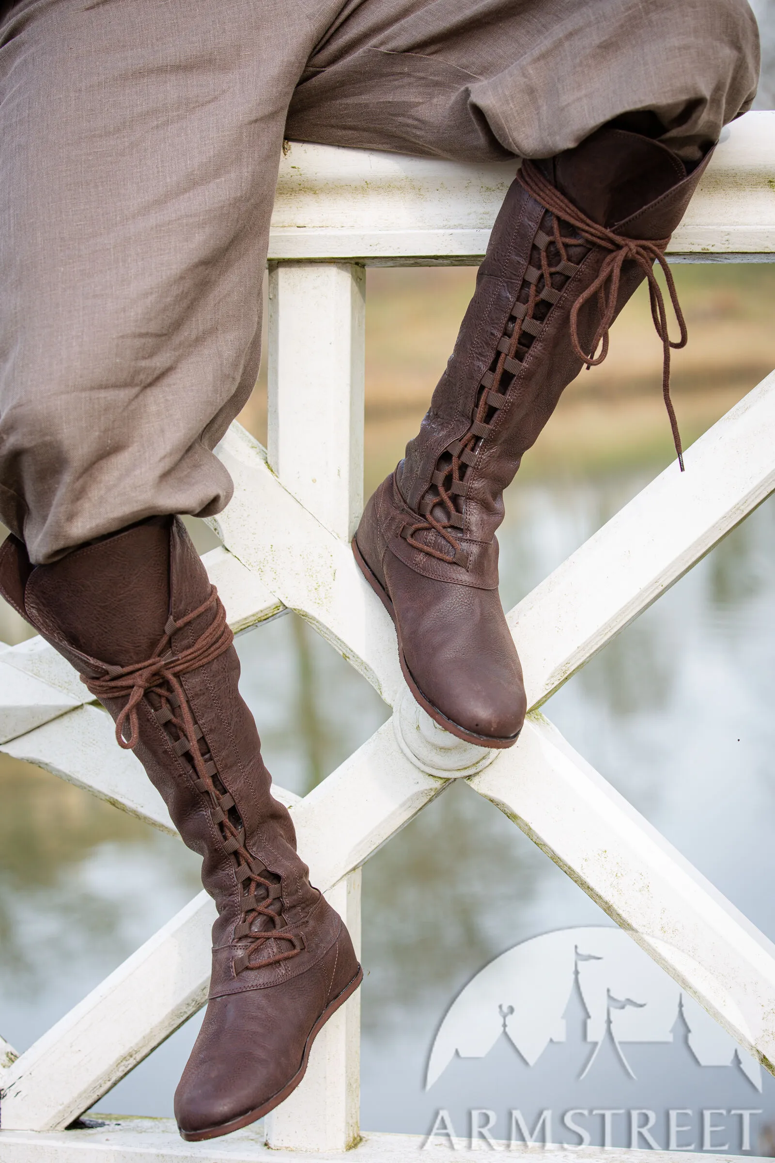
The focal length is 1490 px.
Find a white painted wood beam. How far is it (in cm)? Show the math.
Location: (330, 500)
Edges: (316, 263), (330, 1149)
Apparent size = sqrt((330 - 316)**2 + (1149 - 263)**2) = 886 px
Actual size ~ 77.5 cm
Depth = focal length * actual size / apparent size = 1490 * 77.5 / 886 = 130.3 cm
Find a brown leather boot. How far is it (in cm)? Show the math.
Location: (505, 411)
Edges: (412, 690), (617, 132)
Apparent size = sqrt((617 - 412)**2 + (690 - 132)**2) = 594 px
Actual size ~ 47.5 cm
Depth = focal length * actual size / apparent size = 1490 * 47.5 / 594 = 119.1 cm
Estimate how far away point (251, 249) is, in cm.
117.2
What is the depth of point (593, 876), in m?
1.279
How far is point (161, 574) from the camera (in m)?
1.147
